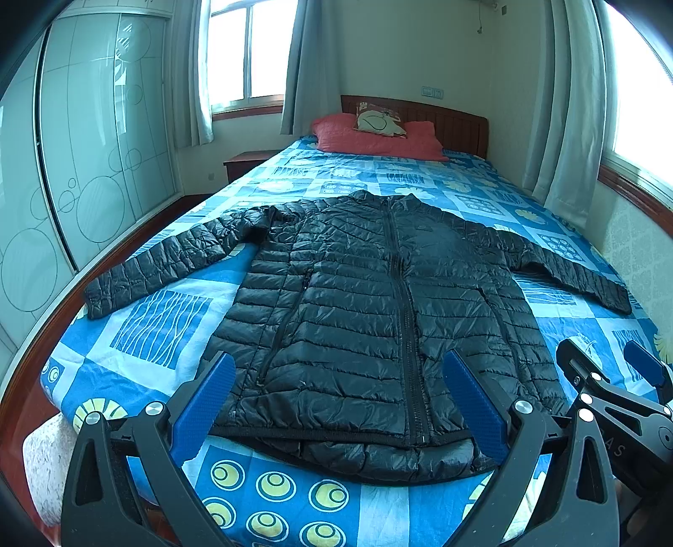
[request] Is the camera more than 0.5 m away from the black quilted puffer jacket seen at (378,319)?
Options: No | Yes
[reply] No
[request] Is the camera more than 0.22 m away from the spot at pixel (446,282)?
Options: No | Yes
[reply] Yes
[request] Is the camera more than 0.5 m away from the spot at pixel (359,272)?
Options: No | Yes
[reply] No
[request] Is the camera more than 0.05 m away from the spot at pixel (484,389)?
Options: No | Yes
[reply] Yes
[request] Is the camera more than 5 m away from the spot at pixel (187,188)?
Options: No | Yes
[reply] No
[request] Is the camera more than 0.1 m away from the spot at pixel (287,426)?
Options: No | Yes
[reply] Yes
